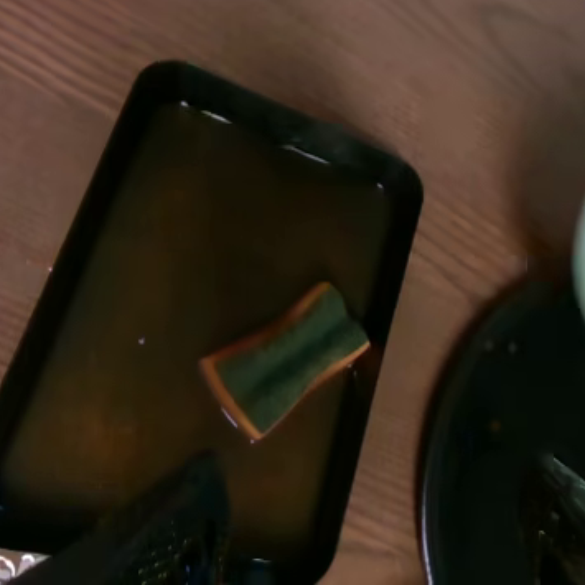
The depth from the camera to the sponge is 319 mm.
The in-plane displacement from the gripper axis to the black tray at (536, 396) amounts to 124 mm to the right and 180 mm down.
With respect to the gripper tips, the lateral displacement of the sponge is 64 mm to the left.
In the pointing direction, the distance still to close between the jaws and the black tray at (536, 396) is 260 mm.
